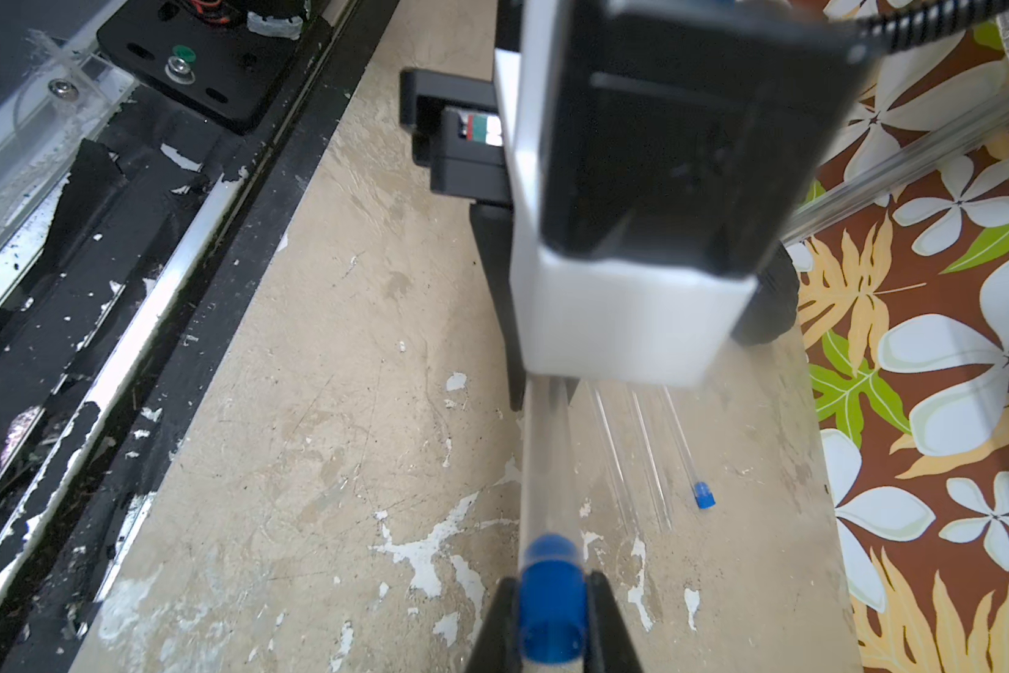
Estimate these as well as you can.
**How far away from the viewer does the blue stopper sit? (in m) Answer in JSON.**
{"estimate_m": 0.078}

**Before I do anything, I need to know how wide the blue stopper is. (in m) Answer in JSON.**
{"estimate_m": 0.013}

